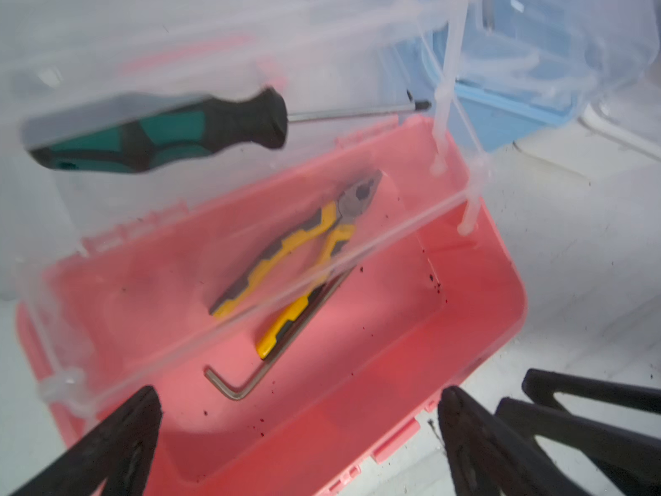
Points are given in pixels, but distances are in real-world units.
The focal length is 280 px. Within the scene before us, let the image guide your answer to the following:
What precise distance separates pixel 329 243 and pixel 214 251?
0.314 feet

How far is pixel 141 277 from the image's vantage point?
0.625ft

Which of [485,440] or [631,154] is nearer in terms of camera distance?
[485,440]

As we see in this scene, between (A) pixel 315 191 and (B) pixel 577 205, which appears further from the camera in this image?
(B) pixel 577 205

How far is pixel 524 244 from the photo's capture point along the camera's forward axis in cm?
33.2

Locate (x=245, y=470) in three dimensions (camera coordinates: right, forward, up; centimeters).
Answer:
(-6.0, 19.2, -14.4)

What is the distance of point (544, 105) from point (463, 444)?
0.26m

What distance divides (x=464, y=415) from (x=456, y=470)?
1.9 cm

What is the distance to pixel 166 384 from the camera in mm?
187

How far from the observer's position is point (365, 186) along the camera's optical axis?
10.51 inches

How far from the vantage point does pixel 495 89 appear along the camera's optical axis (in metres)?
0.22

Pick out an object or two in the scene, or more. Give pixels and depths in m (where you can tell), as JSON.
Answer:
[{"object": "hex key", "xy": [237, 395], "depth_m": 0.202}, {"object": "green-handled screwdriver", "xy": [156, 131]}]

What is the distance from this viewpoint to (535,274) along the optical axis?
0.33 metres

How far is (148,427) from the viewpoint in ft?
0.27

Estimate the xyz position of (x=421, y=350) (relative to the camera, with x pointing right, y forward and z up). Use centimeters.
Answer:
(7.3, 24.0, -7.8)

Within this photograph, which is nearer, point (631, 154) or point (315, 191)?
point (315, 191)

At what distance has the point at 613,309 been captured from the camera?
369 millimetres

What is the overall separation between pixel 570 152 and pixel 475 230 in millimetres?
186
